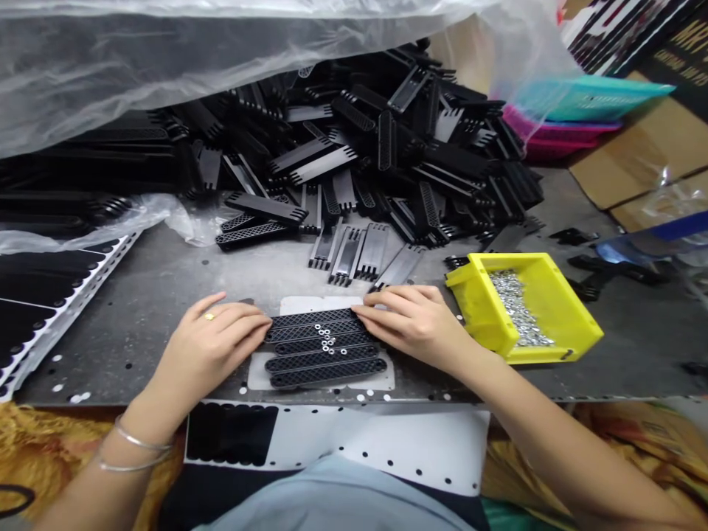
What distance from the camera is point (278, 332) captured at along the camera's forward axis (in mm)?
273

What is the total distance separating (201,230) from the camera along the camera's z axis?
13.67 inches

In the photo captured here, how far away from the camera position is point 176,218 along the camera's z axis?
332mm

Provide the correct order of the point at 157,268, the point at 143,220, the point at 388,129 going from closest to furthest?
the point at 143,220, the point at 157,268, the point at 388,129

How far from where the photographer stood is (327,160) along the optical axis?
16.18 inches

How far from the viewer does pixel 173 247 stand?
0.325 meters

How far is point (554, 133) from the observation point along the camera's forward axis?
57.0cm

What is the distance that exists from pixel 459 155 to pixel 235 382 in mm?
588

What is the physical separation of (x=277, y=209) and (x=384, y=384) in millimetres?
344

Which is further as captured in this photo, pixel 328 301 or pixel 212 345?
pixel 328 301

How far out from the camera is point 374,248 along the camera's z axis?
0.393 m

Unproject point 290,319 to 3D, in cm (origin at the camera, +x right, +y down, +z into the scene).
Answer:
(-8.0, 9.0, 28.3)

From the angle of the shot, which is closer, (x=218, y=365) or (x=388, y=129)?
(x=218, y=365)

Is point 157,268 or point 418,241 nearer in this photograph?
point 157,268

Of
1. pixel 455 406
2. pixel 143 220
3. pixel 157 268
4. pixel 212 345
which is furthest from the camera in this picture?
pixel 455 406

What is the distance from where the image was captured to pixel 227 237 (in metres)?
0.323

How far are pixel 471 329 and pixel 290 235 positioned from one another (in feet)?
1.077

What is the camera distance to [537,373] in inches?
14.64

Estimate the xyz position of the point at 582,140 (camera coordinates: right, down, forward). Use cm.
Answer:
(45.2, -33.6, 58.6)

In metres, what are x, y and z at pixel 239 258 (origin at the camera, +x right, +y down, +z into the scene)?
(-0.182, -0.015, 0.344)

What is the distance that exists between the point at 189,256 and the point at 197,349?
22.0 cm

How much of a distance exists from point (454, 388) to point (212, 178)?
1.743 feet

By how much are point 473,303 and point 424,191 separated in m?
0.258
